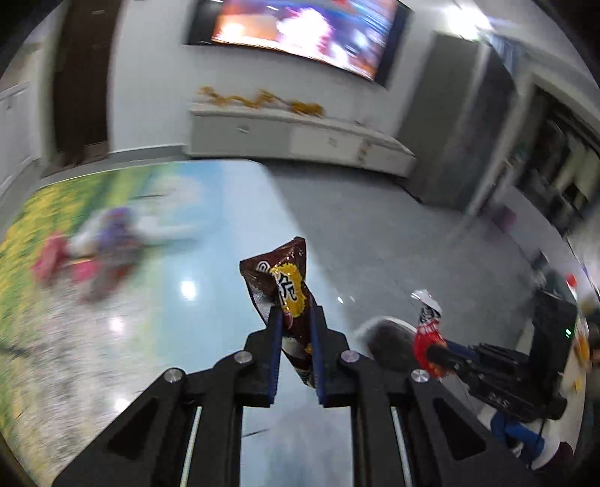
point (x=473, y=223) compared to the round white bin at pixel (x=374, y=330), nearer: round white bin at pixel (x=374, y=330)
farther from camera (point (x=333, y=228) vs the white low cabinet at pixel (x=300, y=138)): white low cabinet at pixel (x=300, y=138)
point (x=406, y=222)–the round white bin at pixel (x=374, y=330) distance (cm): 124.6
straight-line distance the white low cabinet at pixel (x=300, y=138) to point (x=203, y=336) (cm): 143.6
